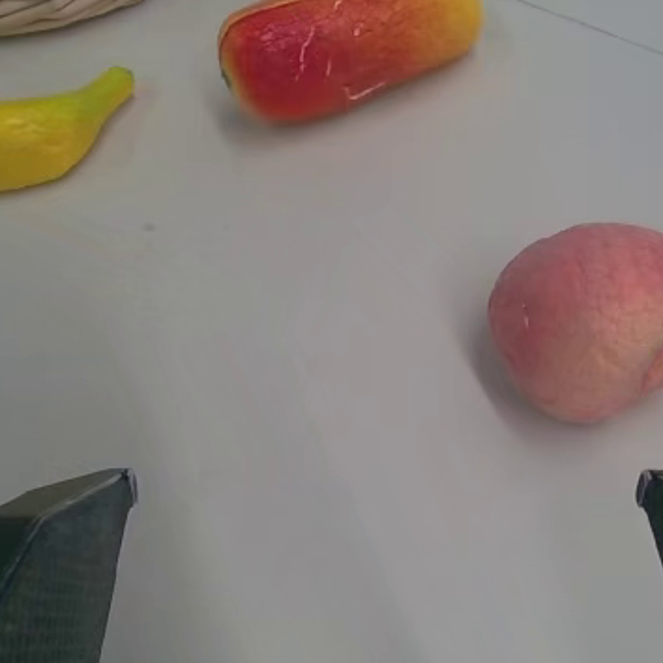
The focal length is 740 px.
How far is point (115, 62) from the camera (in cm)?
33.9
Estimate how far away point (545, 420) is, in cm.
23.5
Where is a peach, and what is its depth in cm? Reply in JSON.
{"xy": [604, 317], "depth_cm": 19.8}
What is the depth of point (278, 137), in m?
0.311
